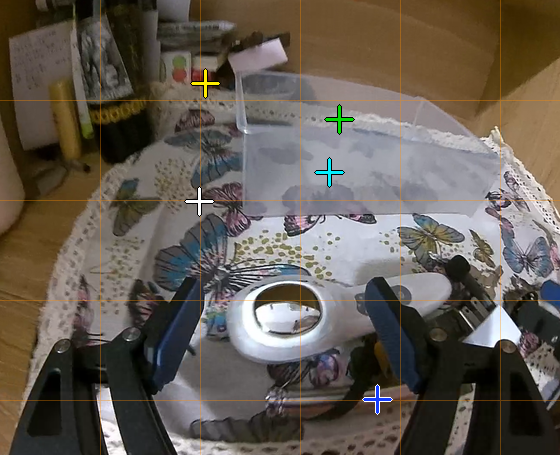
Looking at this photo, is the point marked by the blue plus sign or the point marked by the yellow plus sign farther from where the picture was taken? the point marked by the yellow plus sign
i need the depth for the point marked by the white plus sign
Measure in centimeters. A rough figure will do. approx. 20 cm
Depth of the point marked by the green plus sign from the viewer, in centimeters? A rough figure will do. approx. 34 cm
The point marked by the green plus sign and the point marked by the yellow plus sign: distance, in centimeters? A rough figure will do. approx. 19 cm
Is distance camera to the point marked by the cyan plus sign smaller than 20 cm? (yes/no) yes
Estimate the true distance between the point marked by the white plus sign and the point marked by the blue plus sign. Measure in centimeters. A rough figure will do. approx. 18 cm
